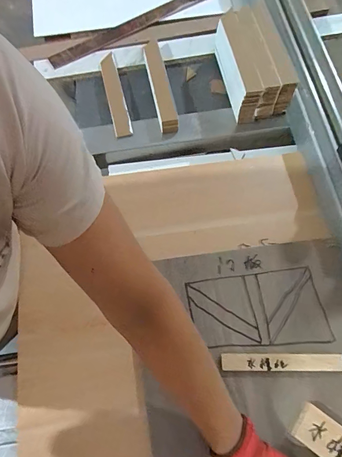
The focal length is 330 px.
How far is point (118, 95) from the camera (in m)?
0.717
